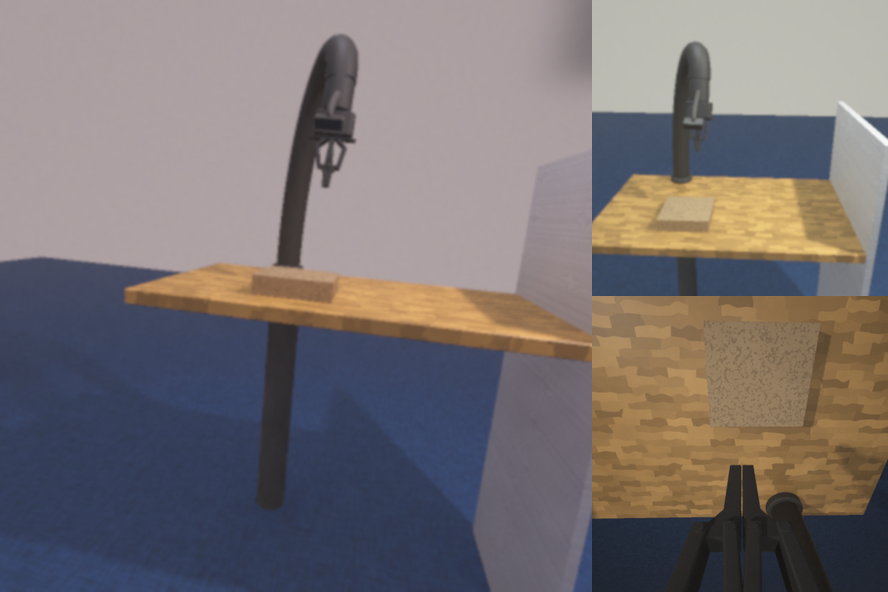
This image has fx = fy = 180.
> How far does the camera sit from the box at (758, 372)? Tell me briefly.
It's about 27.0 cm away.
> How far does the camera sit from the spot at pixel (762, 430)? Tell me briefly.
It's about 36.0 cm away.
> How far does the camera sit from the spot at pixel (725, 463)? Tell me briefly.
It's about 39.3 cm away.
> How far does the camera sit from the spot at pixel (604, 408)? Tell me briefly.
It's about 33.0 cm away.
